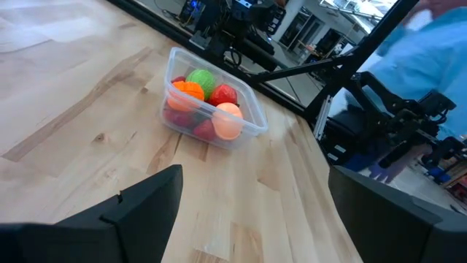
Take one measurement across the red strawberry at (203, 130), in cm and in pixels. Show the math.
Actual size ~ 2.8 cm
Edge pixels: (200, 124), (210, 140)
Size in pixels = sqrt((210 - 200)**2 + (140 - 124)**2) = 19 px
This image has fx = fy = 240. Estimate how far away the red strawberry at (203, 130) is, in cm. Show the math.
Distance = focal length * actual size / size in pixels = 240 * 2.8 / 19 = 35.4 cm
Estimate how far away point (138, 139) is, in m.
0.28
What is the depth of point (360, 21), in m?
3.71
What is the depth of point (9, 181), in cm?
18.4
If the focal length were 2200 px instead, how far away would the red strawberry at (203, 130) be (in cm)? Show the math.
Distance = focal length * actual size / size in pixels = 2200 * 2.8 / 19 = 324.2 cm
